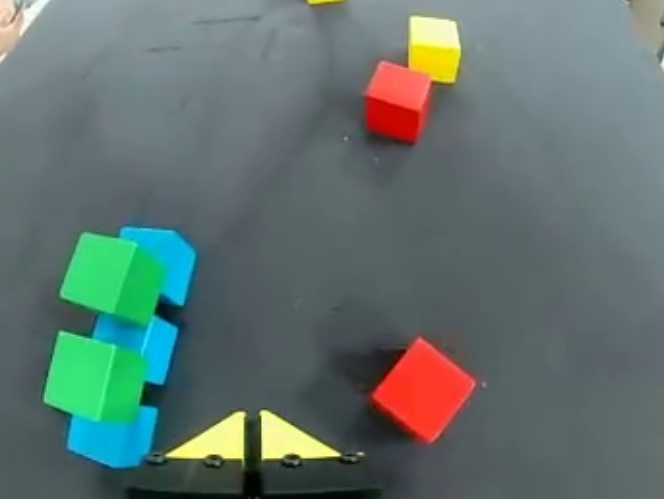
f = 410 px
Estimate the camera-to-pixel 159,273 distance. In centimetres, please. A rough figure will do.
16 cm

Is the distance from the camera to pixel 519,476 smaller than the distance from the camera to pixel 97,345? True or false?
False

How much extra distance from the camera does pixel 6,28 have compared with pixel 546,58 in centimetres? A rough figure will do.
49 cm

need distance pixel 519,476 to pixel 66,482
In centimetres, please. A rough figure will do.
23 cm

